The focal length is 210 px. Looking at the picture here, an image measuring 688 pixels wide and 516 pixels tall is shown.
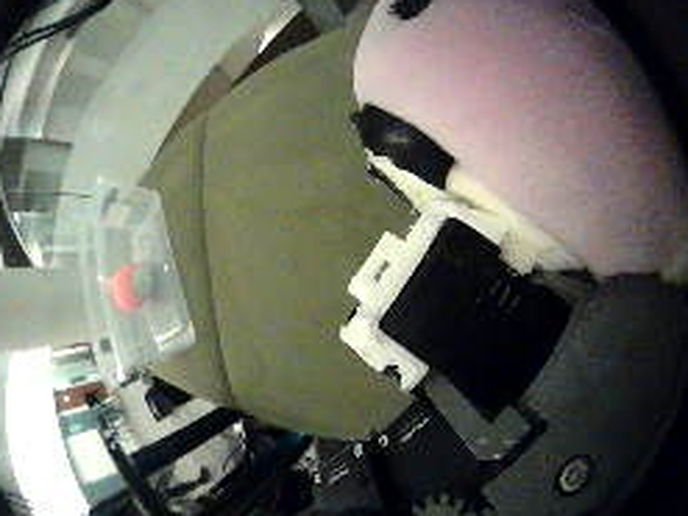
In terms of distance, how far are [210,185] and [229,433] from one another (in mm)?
752

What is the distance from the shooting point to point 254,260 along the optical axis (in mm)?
312

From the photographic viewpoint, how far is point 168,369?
1.448ft

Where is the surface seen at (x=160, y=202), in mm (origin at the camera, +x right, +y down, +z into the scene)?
(-461, -153, 400)

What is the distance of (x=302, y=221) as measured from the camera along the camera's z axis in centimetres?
28.4

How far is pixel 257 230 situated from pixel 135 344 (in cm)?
29.2

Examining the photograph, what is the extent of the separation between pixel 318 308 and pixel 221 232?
0.764ft

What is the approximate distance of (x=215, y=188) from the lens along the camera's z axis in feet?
1.152

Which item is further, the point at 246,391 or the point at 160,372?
the point at 160,372

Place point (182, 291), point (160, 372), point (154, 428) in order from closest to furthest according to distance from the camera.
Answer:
point (182, 291), point (160, 372), point (154, 428)

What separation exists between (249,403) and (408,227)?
0.419m

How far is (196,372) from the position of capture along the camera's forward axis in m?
0.382

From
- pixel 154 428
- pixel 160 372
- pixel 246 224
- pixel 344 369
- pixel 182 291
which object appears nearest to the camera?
pixel 344 369

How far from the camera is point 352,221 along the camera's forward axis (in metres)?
0.261

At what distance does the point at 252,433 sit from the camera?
0.440 meters

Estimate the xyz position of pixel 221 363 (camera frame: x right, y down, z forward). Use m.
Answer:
(-0.247, 0.217, 0.349)

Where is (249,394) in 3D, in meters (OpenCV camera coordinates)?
(-0.176, 0.263, 0.324)

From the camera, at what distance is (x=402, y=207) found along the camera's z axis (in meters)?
0.242

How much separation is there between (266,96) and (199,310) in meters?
0.451

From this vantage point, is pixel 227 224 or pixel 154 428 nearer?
pixel 227 224

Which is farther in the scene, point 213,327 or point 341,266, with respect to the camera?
point 213,327

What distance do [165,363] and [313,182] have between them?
67.6 centimetres

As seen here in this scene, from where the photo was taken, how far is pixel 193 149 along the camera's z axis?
1.273 ft
